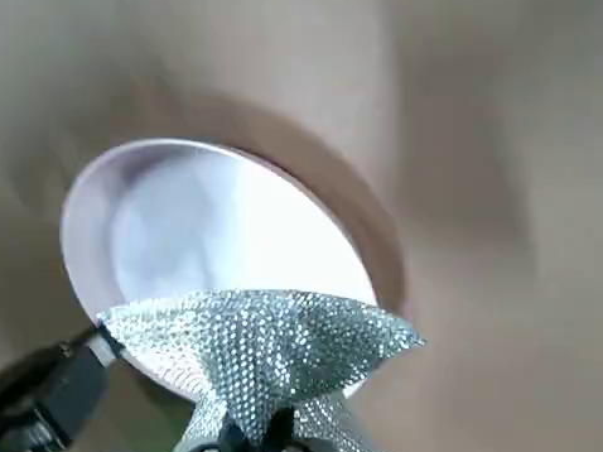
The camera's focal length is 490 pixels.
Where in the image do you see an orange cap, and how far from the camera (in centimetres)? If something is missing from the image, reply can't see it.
can't see it

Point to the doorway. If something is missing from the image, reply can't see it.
can't see it

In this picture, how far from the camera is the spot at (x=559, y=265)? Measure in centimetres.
around 21.6 centimetres

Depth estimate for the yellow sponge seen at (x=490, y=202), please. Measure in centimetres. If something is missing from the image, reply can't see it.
can't see it

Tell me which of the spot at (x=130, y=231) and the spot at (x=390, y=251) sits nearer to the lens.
the spot at (x=390, y=251)

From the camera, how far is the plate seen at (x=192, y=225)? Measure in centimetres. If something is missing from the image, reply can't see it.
around 27.0 centimetres

